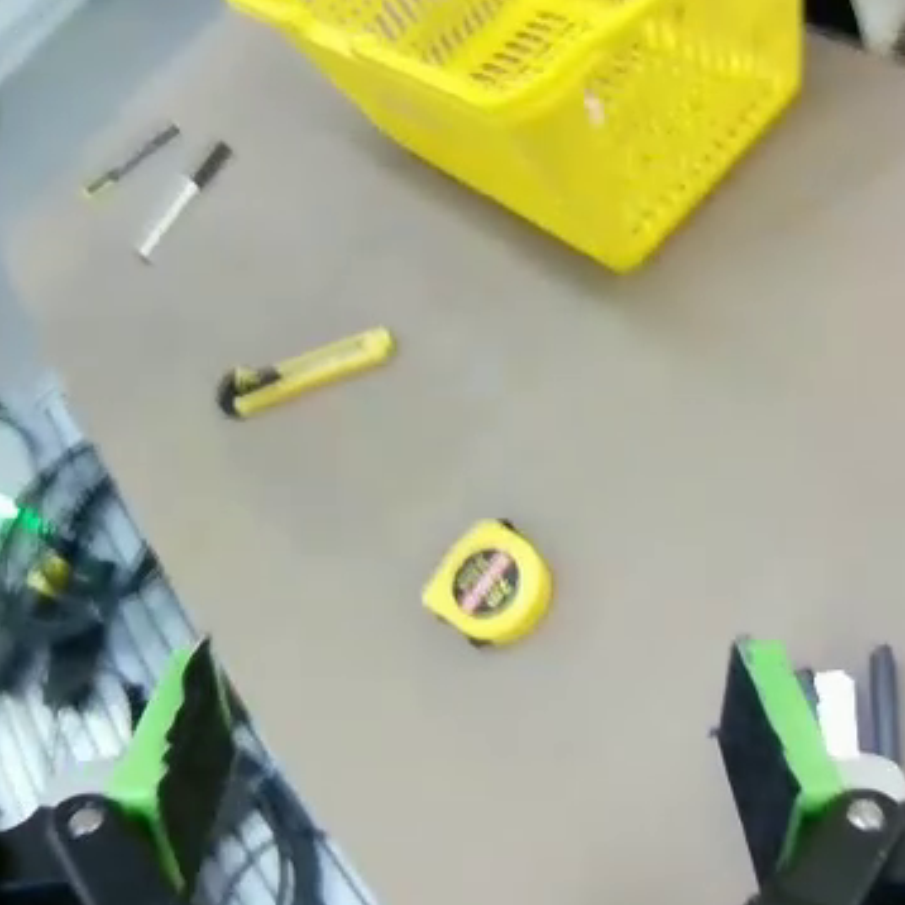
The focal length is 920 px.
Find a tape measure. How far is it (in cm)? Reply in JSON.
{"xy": [489, 585], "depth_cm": 47.6}
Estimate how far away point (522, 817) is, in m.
0.424
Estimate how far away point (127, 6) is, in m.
3.660
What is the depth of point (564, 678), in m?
0.453
